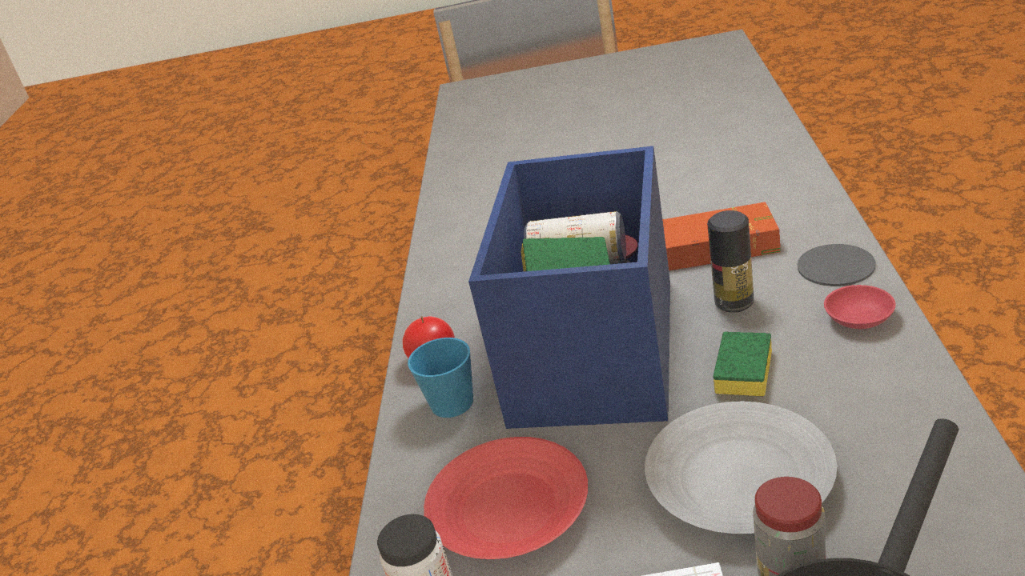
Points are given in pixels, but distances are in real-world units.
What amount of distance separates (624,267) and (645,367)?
0.137 m

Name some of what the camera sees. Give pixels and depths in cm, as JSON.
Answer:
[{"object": "plate", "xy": [733, 462], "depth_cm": 106.9}, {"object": "jar", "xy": [788, 525], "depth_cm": 86.0}]

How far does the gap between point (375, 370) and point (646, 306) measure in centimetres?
160.8

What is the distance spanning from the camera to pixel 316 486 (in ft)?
7.318

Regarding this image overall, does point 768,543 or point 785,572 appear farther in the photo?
point 768,543

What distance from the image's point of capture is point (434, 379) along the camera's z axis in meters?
1.188

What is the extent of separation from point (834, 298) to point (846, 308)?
21 millimetres

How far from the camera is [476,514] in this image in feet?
3.534

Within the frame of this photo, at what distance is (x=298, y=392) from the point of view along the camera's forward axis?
2.556m

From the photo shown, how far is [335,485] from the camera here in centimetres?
222.1

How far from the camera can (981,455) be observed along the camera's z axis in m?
1.014

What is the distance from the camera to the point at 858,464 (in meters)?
1.037

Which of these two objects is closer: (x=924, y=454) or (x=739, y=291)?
(x=924, y=454)

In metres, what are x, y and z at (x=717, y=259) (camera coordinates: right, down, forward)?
(0.270, -0.037, 1.269)

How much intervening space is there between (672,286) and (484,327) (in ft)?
1.260

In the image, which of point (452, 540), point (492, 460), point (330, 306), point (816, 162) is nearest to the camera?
point (452, 540)

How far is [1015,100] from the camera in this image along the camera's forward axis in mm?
3171

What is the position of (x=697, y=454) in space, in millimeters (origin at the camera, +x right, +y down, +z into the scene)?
(209, 188, 1089)
